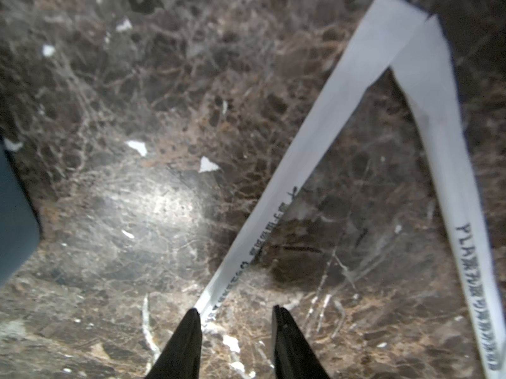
the single straw near (295,179) fingertip range (cm) = 6
